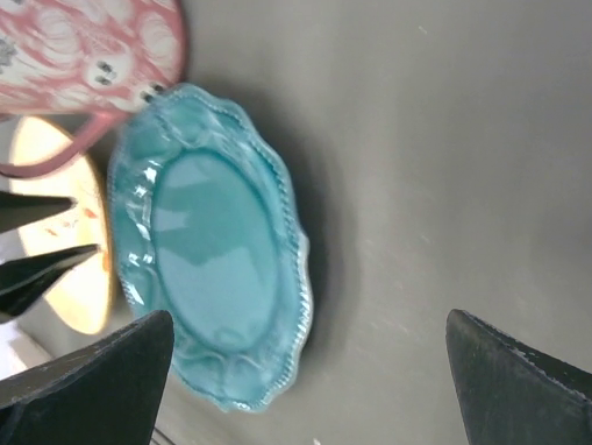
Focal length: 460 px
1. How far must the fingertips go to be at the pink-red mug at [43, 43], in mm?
197 mm.
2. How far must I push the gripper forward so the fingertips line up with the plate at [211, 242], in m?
0.120 m.
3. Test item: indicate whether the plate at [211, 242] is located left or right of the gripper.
Left.
